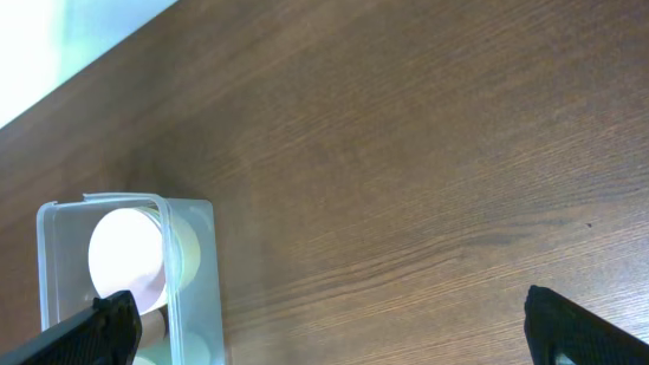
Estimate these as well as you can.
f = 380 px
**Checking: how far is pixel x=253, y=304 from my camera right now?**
453 mm

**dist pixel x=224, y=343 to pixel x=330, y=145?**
271 mm

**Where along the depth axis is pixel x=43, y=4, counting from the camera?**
416 mm

